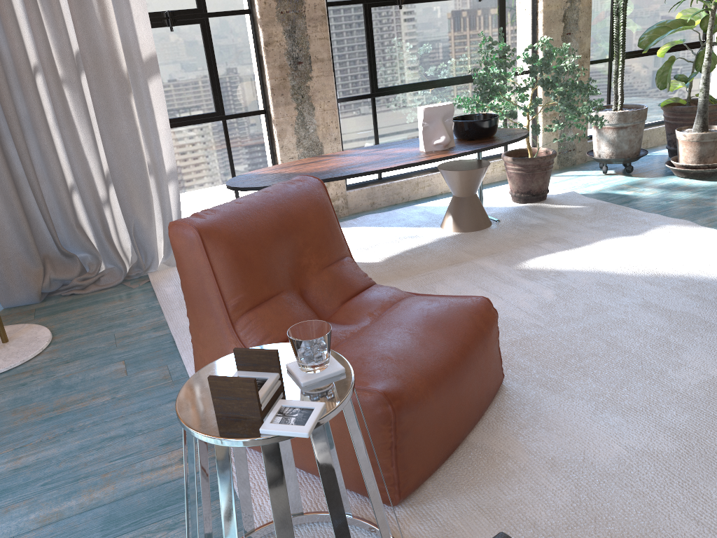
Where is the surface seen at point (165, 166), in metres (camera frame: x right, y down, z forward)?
(-1.15, -0.61, 3.71)

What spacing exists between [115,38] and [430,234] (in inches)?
83.9

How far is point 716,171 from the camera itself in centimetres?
444

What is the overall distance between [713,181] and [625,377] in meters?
2.89

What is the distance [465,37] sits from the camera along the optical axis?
463 cm

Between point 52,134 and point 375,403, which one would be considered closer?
point 375,403

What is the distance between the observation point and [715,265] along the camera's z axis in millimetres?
3060

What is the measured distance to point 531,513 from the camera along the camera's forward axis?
167cm

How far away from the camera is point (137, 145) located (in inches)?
139

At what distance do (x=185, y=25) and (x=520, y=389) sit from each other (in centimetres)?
299

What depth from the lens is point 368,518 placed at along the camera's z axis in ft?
5.60

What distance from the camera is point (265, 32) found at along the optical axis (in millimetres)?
3941

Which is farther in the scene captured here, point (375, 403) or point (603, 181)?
point (603, 181)

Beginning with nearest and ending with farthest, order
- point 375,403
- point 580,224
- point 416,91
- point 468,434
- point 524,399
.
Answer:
1. point 375,403
2. point 468,434
3. point 524,399
4. point 580,224
5. point 416,91

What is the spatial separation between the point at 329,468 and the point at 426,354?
0.77 m

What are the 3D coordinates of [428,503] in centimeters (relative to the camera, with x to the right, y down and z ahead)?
(20, 66, 174)

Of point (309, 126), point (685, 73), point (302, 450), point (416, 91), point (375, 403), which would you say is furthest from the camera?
point (685, 73)

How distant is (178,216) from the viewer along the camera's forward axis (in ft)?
12.6

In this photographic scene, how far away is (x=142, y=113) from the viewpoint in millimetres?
3621

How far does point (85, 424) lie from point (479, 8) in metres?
3.91

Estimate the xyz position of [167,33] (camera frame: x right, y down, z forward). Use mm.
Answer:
(-1164, -1433, 3789)

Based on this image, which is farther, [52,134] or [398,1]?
[398,1]

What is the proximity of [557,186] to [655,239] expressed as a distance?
136cm
